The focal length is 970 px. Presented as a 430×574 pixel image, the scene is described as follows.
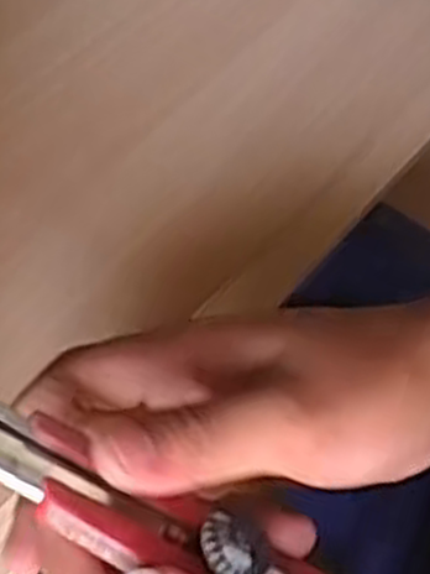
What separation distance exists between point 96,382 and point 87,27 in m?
0.194

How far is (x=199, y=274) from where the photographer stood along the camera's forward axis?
403mm

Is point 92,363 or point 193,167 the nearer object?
point 92,363

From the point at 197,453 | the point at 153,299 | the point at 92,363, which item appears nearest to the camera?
the point at 197,453

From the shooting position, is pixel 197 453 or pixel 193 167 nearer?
pixel 197 453

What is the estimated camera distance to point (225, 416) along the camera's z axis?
10.49 inches

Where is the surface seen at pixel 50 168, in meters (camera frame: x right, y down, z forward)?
(-0.070, -0.050, 0.409)

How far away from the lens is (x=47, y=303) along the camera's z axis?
0.391 metres

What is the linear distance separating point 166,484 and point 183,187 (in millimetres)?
177

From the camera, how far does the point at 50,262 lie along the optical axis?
15.60 inches

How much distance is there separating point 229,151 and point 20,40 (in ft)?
0.352

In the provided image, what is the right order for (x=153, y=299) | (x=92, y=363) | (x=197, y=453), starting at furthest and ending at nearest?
(x=153, y=299) > (x=92, y=363) > (x=197, y=453)

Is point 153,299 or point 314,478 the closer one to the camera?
point 314,478

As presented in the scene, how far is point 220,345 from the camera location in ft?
0.963

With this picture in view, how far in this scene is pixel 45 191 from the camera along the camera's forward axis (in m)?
0.407

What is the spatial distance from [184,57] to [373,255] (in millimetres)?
265

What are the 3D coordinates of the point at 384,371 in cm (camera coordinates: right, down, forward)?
(4.9, 2.4, 28.4)

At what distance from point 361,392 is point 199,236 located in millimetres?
146

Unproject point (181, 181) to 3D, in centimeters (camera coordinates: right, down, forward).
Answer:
(-1.5, -4.5, 41.2)

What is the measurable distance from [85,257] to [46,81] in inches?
3.32

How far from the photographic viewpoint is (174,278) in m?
0.401

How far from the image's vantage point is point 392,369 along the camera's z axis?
0.935ft

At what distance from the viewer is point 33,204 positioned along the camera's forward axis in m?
0.404
